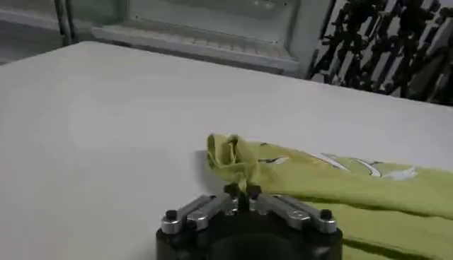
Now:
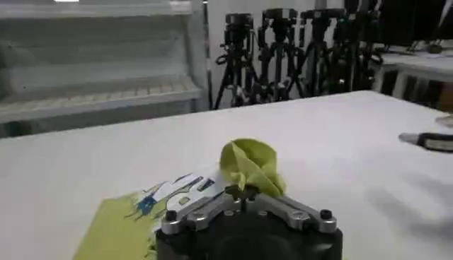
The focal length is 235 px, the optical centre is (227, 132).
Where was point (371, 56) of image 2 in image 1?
out of view
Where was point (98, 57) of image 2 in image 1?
[205, 4]
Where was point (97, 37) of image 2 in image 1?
out of view
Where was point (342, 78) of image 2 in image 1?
out of view
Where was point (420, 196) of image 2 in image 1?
out of view
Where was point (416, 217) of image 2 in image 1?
out of view
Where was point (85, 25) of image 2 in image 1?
out of view
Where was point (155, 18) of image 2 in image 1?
out of view
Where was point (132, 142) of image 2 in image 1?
[241, 86]
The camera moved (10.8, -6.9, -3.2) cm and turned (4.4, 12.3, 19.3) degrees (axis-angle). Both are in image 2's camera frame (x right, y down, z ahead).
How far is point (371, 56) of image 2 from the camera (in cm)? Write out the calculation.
Same point in image 1: out of view, so can't triangulate
Depth ≈ 142.1 cm
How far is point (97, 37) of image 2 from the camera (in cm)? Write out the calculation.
Same point in image 1: out of view, so can't triangulate
Depth ≈ 119.9 cm
